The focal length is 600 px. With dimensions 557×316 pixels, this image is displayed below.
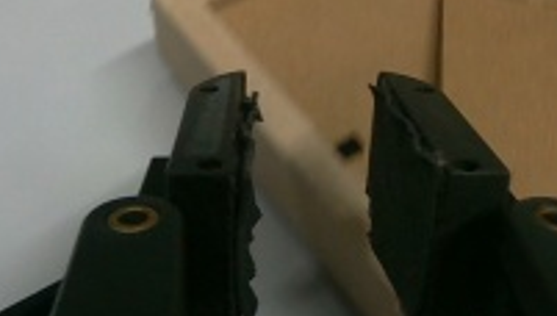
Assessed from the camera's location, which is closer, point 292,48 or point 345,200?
point 345,200

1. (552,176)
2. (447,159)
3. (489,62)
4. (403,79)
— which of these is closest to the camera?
(447,159)

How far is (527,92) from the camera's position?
0.449 feet

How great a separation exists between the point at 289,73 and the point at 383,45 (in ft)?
0.080

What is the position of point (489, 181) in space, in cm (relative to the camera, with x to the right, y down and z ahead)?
(2.5, 0.3, 7.3)

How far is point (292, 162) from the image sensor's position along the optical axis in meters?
0.124

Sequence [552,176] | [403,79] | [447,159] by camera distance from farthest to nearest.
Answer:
[552,176] → [403,79] → [447,159]

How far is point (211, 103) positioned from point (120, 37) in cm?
9.0

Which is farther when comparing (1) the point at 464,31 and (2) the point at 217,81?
(1) the point at 464,31

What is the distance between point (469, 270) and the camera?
77 millimetres

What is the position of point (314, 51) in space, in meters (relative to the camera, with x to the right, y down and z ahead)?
(0.008, -0.025, 0.139)

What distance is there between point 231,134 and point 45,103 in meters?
0.094

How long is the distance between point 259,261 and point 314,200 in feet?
0.087

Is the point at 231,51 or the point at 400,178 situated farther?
the point at 231,51

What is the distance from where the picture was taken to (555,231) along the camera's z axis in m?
0.070

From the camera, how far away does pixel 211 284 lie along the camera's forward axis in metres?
0.078

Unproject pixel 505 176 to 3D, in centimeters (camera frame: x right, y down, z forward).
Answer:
(2.7, 0.2, 7.2)

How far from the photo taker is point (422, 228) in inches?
3.07

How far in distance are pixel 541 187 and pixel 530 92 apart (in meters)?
0.032

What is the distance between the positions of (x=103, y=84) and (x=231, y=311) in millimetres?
100

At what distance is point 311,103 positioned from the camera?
0.131 metres

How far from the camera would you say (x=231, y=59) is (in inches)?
5.25

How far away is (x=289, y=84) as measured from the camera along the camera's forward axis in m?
0.134
